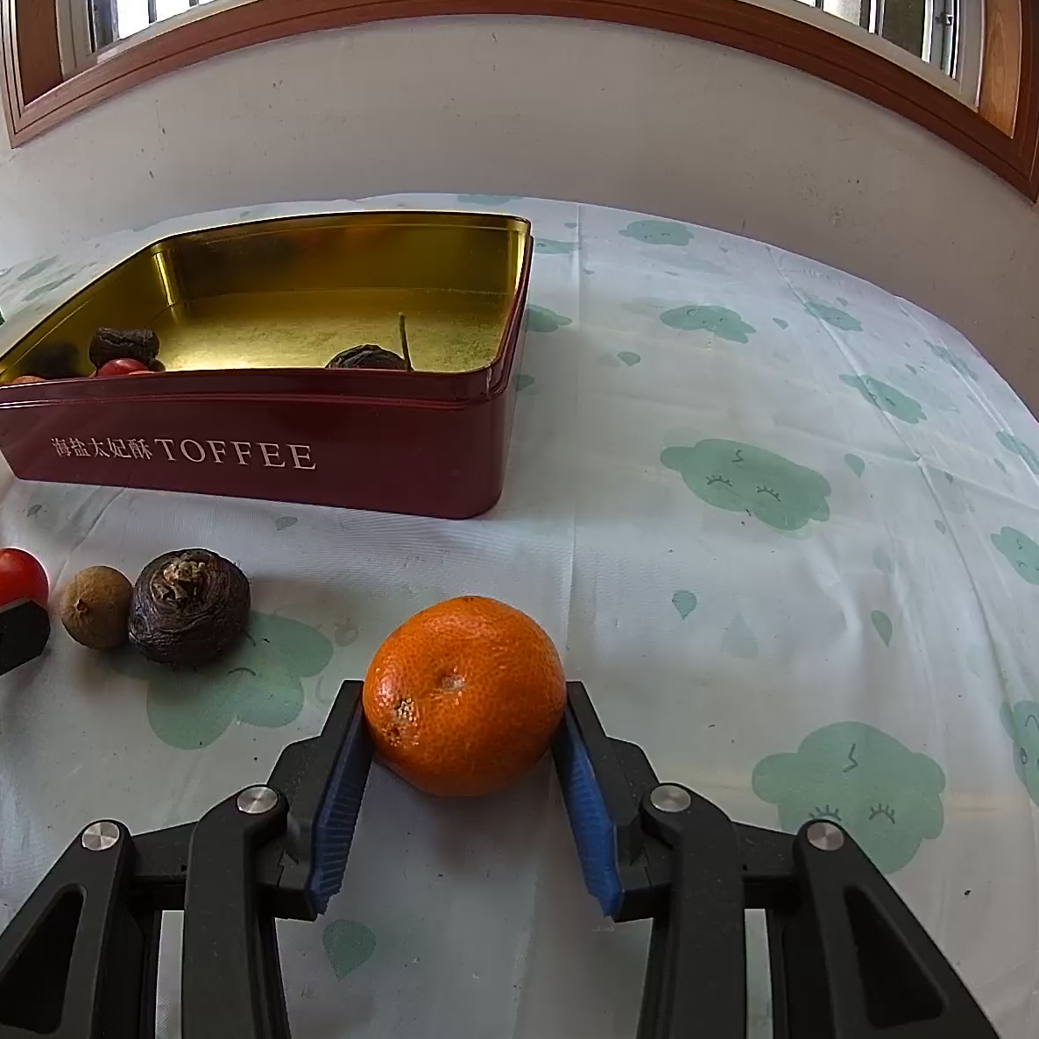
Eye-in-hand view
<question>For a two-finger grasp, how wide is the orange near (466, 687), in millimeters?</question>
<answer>It's about 40 mm across.</answer>
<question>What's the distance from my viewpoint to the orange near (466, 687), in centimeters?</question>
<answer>9.7 cm, roughly.</answer>
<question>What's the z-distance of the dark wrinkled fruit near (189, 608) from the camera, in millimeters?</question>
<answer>The dark wrinkled fruit near (189, 608) sits about 127 mm away.</answer>
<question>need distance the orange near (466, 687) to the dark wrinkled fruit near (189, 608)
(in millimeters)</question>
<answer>Looks like 78 mm.</answer>
